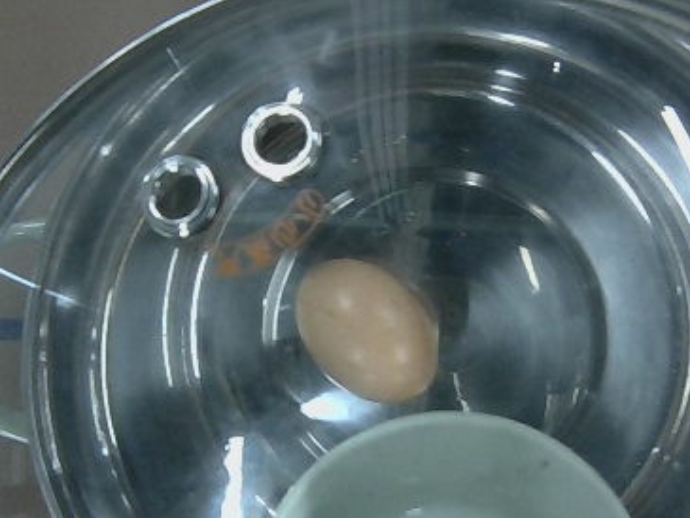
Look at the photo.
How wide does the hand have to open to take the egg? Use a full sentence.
The egg has a width of 5.7 cm.

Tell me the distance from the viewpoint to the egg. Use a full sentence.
The camera sees the egg at a depth of 30.8 cm.

